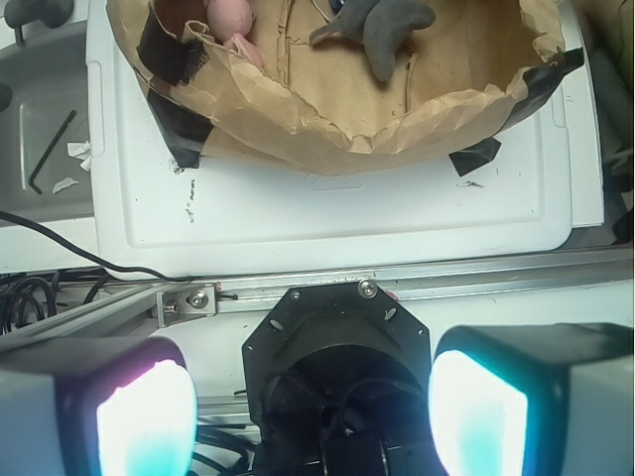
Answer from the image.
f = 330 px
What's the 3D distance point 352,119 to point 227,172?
It comes to 12.0 centimetres.
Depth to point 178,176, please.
Depth: 29.6 centimetres.
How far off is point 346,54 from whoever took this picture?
Roughly 28.6 centimetres from the viewpoint.
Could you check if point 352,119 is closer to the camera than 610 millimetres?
yes
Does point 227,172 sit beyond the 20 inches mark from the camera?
no
